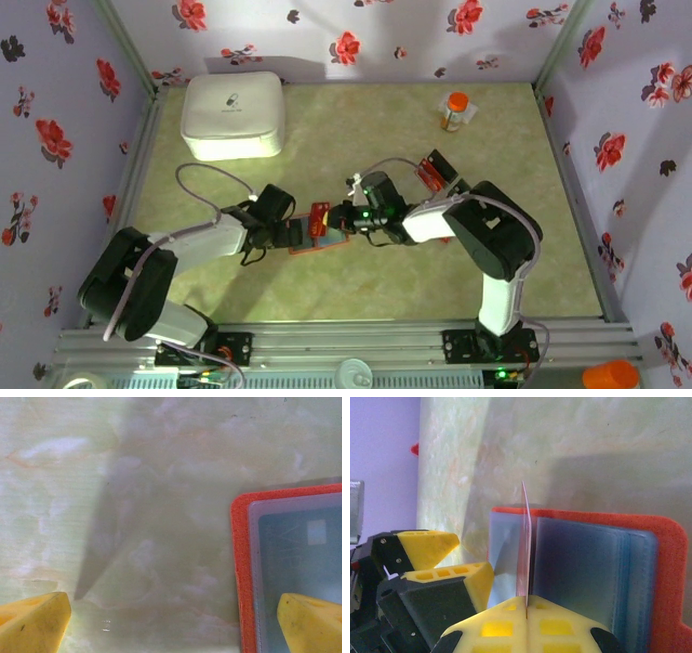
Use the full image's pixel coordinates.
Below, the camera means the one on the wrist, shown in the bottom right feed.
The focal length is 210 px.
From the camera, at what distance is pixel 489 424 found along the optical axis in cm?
18.6

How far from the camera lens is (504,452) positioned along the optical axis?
0.547 ft

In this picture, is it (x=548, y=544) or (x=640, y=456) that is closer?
(x=640, y=456)

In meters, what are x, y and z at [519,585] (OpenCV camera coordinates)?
(-0.002, 0.042, 0.147)

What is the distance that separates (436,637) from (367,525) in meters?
0.533

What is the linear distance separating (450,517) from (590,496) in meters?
0.222

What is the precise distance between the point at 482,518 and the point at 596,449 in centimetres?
12.9

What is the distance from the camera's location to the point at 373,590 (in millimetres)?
157

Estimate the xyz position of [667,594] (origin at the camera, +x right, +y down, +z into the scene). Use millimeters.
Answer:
(51, 24, 72)

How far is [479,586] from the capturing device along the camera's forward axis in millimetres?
143

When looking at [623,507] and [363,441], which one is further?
[363,441]

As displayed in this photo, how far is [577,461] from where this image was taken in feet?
0.354

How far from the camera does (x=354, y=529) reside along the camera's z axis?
0.452 ft

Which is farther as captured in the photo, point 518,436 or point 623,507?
point 518,436

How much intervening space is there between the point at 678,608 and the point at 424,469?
458 millimetres

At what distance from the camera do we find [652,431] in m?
0.079

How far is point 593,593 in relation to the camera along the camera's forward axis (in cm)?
9.3

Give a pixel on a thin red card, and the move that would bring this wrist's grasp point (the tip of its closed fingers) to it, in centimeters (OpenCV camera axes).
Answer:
(524, 541), offset (0.0, -2.6, 4.7)
